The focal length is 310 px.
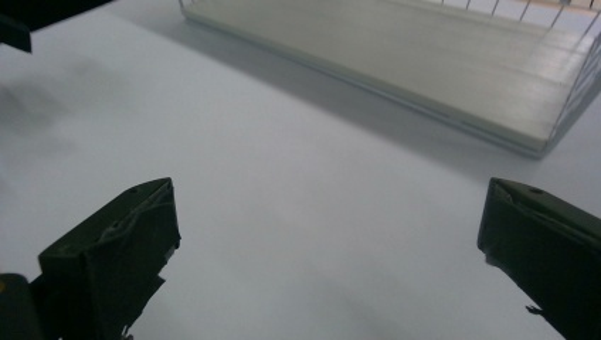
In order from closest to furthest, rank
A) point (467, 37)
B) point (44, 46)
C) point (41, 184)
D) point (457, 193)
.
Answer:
1. point (457, 193)
2. point (41, 184)
3. point (467, 37)
4. point (44, 46)

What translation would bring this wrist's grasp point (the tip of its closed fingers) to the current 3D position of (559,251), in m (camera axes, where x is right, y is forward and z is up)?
(0.047, -0.047, -0.011)

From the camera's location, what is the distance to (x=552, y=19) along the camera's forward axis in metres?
0.301

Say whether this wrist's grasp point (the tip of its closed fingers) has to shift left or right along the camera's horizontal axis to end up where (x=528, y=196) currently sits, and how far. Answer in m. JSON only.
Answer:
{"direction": "right", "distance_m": 0.047}

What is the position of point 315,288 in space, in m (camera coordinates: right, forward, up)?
(0.008, 0.166, -0.064)

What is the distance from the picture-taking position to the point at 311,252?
0.585ft

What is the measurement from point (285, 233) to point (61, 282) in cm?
13.8

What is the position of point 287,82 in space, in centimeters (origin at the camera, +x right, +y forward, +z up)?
(-1.2, 28.1, 7.9)

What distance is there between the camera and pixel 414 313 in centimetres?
15.3

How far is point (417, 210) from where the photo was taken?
18.9cm

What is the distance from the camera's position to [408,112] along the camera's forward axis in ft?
0.796

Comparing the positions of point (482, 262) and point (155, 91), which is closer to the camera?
point (482, 262)

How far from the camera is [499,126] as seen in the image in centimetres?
20.6

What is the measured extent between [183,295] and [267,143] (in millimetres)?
118

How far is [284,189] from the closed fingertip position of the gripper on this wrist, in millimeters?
98

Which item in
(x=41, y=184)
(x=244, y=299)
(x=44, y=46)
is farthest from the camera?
(x=44, y=46)

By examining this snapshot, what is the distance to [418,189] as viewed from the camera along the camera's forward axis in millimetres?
198

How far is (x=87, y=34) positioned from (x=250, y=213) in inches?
13.94

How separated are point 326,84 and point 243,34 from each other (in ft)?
0.377

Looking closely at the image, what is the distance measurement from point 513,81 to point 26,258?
361 mm

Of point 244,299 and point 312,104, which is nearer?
point 244,299

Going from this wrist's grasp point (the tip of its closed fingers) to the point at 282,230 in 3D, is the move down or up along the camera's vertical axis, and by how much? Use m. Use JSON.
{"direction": "down", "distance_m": 0.031}

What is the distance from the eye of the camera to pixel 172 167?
229mm

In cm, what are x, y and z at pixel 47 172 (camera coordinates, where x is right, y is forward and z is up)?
(-19.6, 23.7, -0.2)

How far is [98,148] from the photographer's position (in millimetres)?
249

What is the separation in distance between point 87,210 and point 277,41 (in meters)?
0.215
